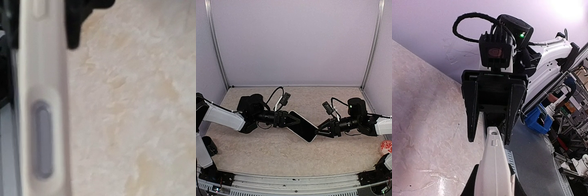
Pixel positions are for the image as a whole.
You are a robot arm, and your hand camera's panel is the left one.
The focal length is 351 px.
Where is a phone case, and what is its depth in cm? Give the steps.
Pixel: (42, 140)
Edge pixels: (19, 99), (67, 97)
Apparent span = √((67 − 19)² + (99 − 97)²) = 48 px
Real span ≈ 1.2 cm
Distance = focal length × real span ÷ apparent span = 351 × 1.2 ÷ 48 = 8.8 cm
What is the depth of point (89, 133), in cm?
37.5
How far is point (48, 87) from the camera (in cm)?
8.5
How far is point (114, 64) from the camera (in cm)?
41.5
